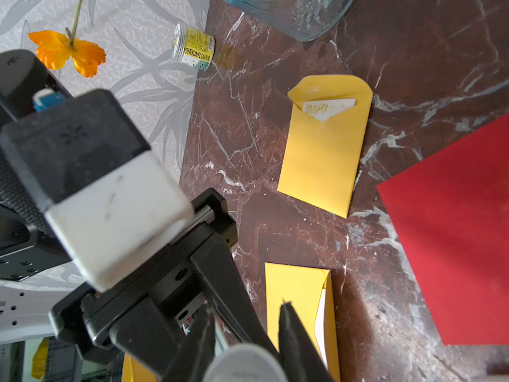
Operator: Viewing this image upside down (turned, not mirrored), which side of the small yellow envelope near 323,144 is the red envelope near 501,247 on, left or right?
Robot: Left.
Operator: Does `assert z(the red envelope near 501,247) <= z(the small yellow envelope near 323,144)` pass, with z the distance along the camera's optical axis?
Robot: Yes.
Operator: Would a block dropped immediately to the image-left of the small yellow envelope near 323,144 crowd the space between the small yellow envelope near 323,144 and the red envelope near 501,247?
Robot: No.
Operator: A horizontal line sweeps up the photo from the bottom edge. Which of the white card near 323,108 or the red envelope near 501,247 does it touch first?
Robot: The red envelope.
